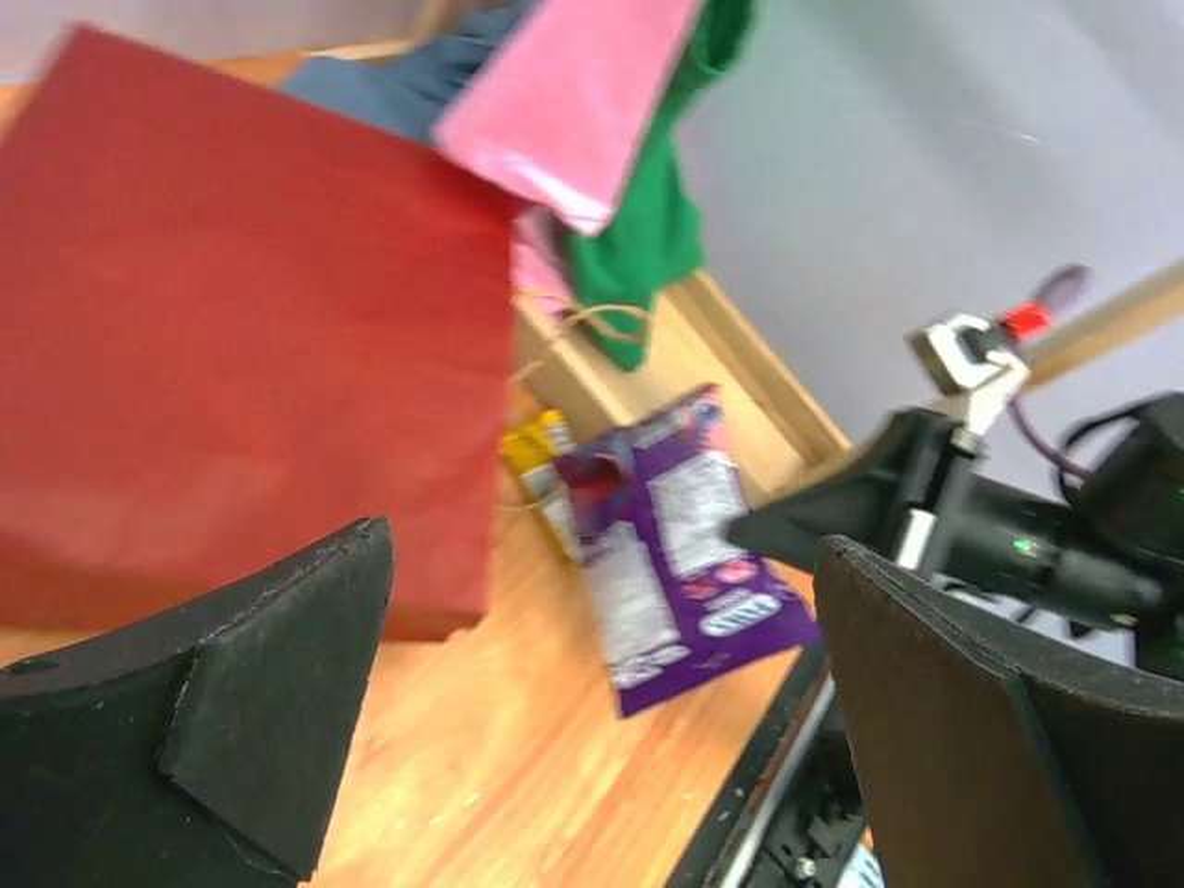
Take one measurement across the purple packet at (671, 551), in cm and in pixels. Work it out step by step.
True size ≈ 15.4 cm
Opposite edges: (623, 430), (720, 674)
Size in pixels = √((720 - 623)² + (674 - 430)²) = 263 px
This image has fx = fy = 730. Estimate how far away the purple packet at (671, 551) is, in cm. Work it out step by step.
Distance = focal length × true size / size in pixels = 730 × 15.4 / 263 = 42.7 cm
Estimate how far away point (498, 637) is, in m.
0.500
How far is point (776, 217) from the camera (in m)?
0.694
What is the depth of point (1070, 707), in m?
0.066
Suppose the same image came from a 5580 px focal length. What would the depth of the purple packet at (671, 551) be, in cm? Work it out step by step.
Distance = focal length × true size / size in pixels = 5580 × 15.4 / 263 = 326.7 cm
